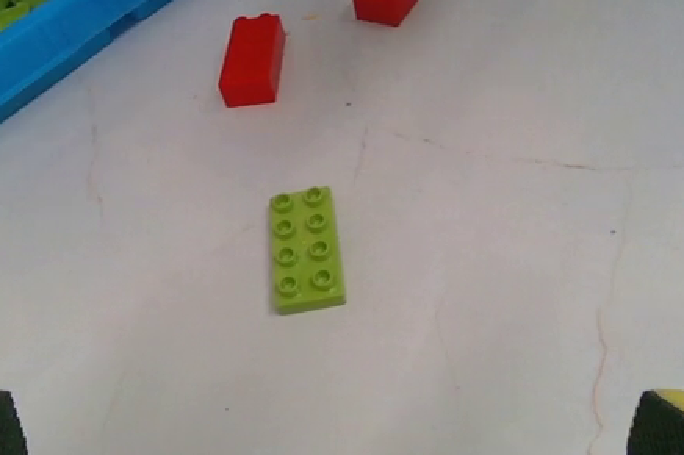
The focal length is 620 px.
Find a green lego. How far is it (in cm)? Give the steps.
Position in the image: (307, 274)
Edges: (273, 255), (338, 245)
Size in pixels = √((338 − 273)² + (255 − 245)²) = 66 px
Physical size ≈ 3.1 cm
Distance from the camera = focal length × physical size / size in pixels = 620 × 3.1 / 66 = 29.1 cm
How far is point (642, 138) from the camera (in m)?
0.300
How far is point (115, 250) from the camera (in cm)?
32.8
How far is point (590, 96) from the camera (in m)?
0.324
